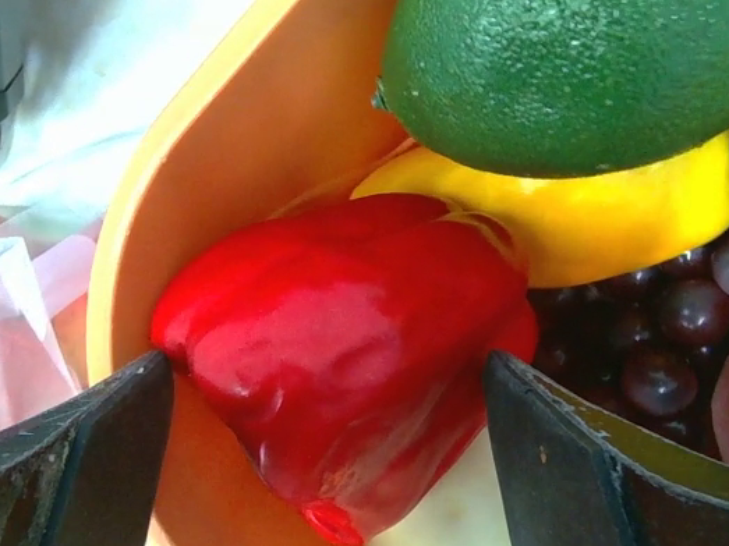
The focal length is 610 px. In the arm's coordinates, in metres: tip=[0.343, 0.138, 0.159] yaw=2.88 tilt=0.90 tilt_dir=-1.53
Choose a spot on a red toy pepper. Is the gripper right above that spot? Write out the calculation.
Red toy pepper: pixel (331, 323)
Where the gripper would land: (329, 362)
Offset right in the picture ≈ 0.008 m
Offset up in the picture ≈ 0.013 m
Picture right, in the arm's axes = (cos(yaw), sin(yaw)) = (cos(2.88), sin(2.88)) = (-0.966, 0.259)
Picture up, in the arm's axes = (-sin(yaw), cos(yaw)) = (-0.259, -0.966)
Move = offset right × picture right + offset up × picture up = 0.008 × (-0.966, 0.259) + 0.013 × (-0.259, -0.966) = (-0.011, -0.010) m
Target = tip + move = (0.343, 0.138) + (-0.011, -0.010) = (0.332, 0.128) m
Distance to move = √((-0.011)² + (-0.010)²) = 0.015 m
Lined up (within 0.02 m)? 0.015 < 0.02, so yes
